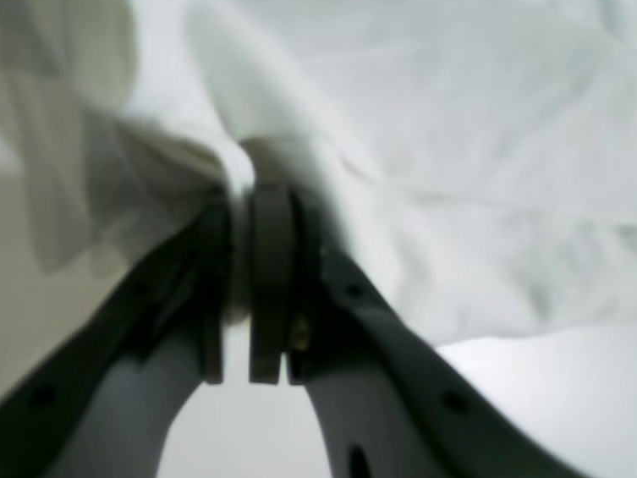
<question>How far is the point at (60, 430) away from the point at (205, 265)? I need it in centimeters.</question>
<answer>Approximately 4.2cm.</answer>
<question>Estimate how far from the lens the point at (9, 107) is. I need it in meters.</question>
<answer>Approximately 0.108m.</answer>
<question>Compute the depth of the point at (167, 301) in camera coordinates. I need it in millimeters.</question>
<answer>Approximately 78mm.</answer>
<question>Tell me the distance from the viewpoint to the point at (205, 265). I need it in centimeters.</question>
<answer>Approximately 8.8cm.</answer>
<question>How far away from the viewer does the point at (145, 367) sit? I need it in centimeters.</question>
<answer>Approximately 7.2cm.</answer>
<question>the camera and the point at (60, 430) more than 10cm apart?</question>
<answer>No.</answer>
